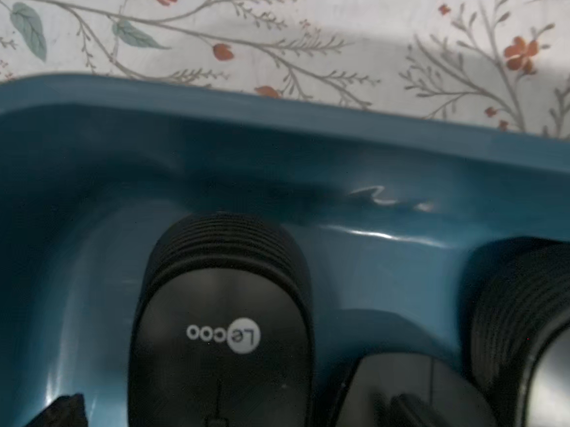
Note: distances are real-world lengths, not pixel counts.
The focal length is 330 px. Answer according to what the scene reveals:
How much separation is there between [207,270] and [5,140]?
0.056 meters

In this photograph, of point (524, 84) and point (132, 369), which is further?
point (524, 84)

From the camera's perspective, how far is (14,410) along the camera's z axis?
98mm

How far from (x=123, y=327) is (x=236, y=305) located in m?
0.054

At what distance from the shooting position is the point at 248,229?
0.331ft

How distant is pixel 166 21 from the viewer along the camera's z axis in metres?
0.123

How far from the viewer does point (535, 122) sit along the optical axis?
5.61 inches

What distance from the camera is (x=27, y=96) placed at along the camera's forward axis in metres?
0.054

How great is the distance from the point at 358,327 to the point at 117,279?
0.300 feet

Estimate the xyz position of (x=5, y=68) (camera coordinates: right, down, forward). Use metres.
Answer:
(-0.107, -0.052, 0.113)

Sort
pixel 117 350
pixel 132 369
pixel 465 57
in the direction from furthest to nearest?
pixel 465 57 > pixel 117 350 > pixel 132 369

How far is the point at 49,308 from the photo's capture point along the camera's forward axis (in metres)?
0.107

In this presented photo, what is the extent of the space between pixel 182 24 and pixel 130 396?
12.4cm

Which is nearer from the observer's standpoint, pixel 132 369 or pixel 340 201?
pixel 132 369

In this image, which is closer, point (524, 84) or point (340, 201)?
point (340, 201)

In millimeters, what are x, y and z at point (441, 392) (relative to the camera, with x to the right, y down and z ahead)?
(48, 53, 112)

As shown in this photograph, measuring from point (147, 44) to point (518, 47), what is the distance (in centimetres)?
14.0

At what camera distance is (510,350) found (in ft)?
0.370

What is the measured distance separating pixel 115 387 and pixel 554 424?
14.1 cm

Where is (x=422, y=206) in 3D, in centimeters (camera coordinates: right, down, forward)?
(4.2, -0.2, 11.2)

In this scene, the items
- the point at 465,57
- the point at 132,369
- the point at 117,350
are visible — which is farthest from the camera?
the point at 465,57

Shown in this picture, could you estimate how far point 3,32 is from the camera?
11.3cm

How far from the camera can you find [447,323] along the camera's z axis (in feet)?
0.432
